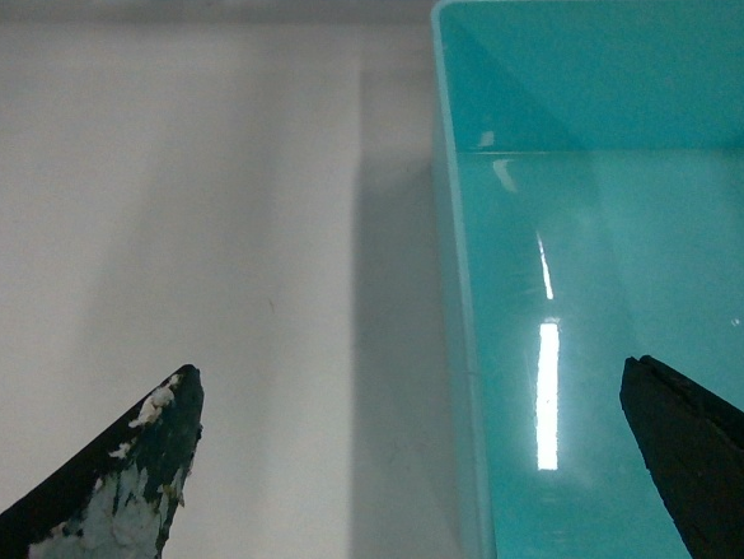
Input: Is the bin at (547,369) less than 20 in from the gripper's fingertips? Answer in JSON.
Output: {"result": true}
